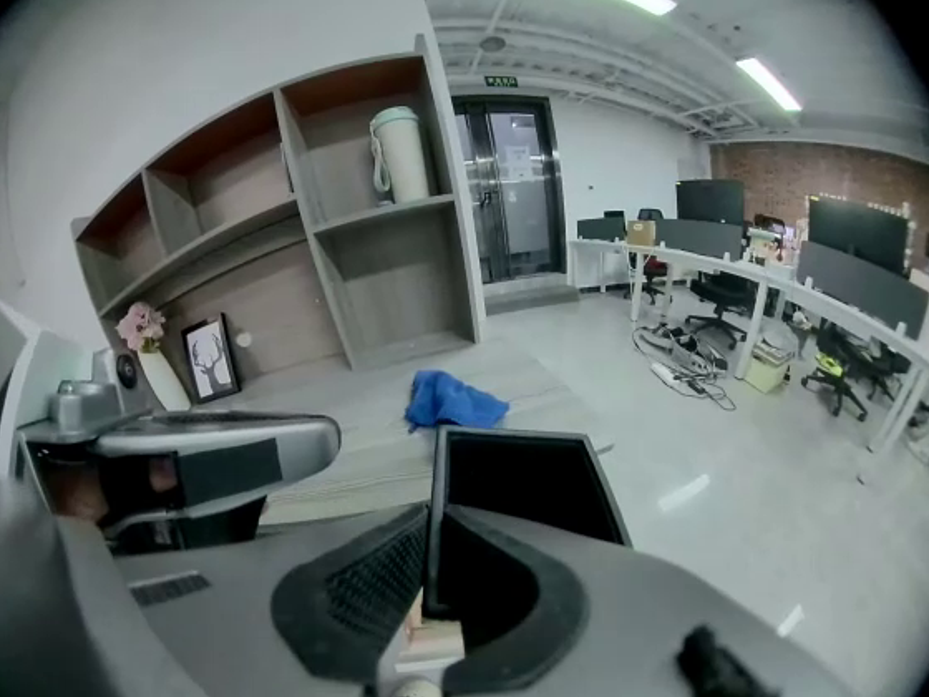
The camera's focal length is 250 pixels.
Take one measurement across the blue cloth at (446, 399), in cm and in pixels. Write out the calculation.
Physical span ≈ 10.7 cm
Edges: (412, 399), (496, 399)
Span in pixels = 496 − 412 = 84 px
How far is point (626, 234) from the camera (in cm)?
191.1
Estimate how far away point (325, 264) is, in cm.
39.7
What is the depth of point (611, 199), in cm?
245.3
